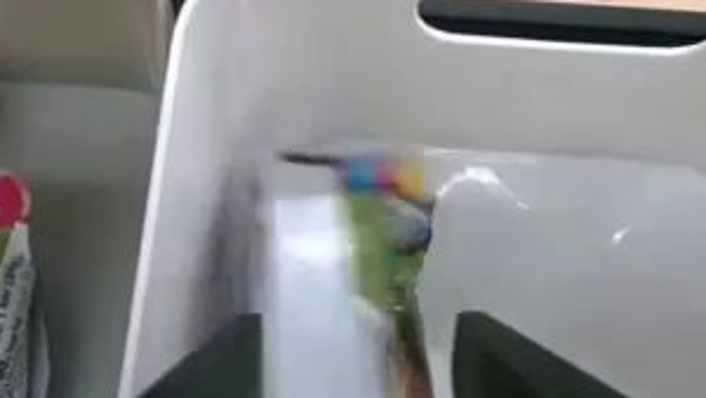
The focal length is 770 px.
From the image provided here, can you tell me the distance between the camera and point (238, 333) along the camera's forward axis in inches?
3.76

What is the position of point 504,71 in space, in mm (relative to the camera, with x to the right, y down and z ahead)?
(31, -27, 164)

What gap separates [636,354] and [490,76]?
0.074 meters

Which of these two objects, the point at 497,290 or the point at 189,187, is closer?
the point at 189,187

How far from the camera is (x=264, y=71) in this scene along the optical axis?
0.514ft

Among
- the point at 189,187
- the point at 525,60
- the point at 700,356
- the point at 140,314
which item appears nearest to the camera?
the point at 140,314

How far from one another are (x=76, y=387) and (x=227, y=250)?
0.198 feet

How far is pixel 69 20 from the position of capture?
0.177m

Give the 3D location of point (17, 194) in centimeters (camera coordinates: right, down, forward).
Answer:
(-7.8, -0.1, 17.0)

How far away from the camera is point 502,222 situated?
0.192 m

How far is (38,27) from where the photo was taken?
0.592ft

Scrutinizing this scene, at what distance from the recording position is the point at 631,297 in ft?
0.611

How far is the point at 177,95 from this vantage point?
12.1 centimetres

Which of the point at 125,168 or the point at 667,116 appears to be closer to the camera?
the point at 667,116

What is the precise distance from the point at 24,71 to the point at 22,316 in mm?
68

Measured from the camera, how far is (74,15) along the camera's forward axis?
0.175 meters

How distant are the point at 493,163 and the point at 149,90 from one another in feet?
0.302
